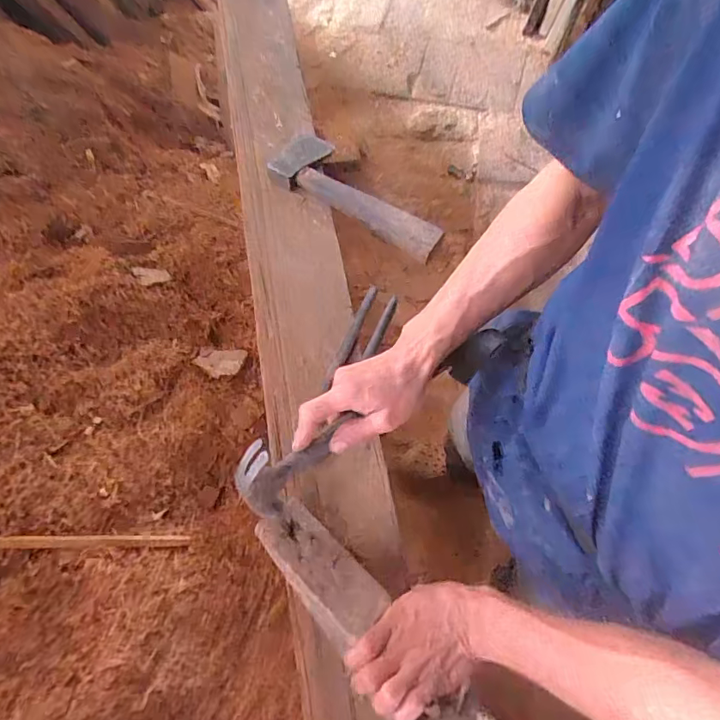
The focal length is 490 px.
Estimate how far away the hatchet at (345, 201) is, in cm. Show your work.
Edges: (280, 151), (440, 241)
True size ≈ 27.4 cm
Apparent size = √((440 - 280)² + (241 - 151)²) = 184 px
Depth = focal length × true size / apparent size = 490 × 27.4 / 184 = 73.0 cm
